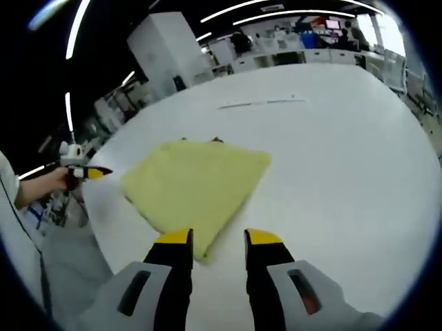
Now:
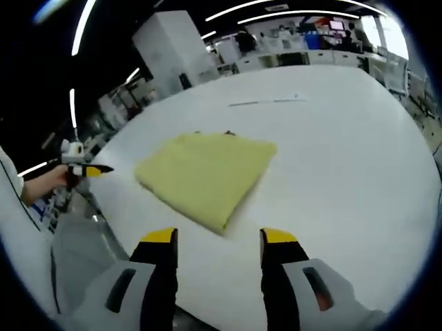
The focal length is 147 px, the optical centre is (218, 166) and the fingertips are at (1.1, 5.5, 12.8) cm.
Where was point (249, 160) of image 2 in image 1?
[239, 172]
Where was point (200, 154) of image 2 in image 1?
[185, 164]
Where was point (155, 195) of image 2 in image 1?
[137, 210]
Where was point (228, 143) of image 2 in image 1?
[216, 151]
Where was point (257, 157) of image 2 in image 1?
[248, 169]
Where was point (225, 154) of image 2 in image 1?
[212, 164]
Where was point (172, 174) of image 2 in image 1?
[154, 187]
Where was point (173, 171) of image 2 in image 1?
[156, 183]
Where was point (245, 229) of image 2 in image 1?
[236, 248]
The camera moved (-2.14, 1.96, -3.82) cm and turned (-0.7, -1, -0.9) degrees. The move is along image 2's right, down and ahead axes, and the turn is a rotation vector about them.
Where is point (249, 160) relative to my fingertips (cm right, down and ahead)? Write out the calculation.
Match in image 1: (239, 172)
Lens distortion: small
With the camera's turn undone = (239, 172) rotated by (0.7, 1, 0.9) degrees = (242, 171)
Disparity in y = 171 - 160 = 11 px
Pixels from centre = 171 - 166 = 5 px
Depth = (focal length × move down - pixels from centre × move ahead) / disparity = (147 × 1.96 - 5 × (-3.82)) / 11 = (288.12 - (-19.1)) / 11 = 307.22 / 11 = 27.9 cm
Right of the camera = (x - centre x) × depth / focal length = (249 - 218) × 27.9 / 147 = 5.9 cm
Down from the camera = (y - centre y) × depth / focal length = (160 - 166) × 27.9 / 147 = -1.1 cm
From the fingertips = (right, down, depth) - fingertips = (5.9, -1.1, 27.9) - (1.1, 5.5, 12.8) = (4.8, -6.6, 15.1) cm
Between the fingers? no
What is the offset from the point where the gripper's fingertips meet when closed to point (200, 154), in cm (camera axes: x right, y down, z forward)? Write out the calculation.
Match in image 1: (185, 164)
Lens distortion: too large to triangulate
Depth ≈ 35.4 cm
Right of the camera = (x - centre x) × depth / focal length = (200 - 218) × 35.4 / 147 = -4.3 cm
Down from the camera = (y - centre y) × depth / focal length = (154 - 166) × 35.4 / 147 = -2.9 cm
From the fingertips = (right, down, depth) - fingertips = (-4.3, -2.9, 35.4) - (1.1, 5.5, 12.8) = (-5.4, -8.4, 22.6) cm
Between the fingers? no
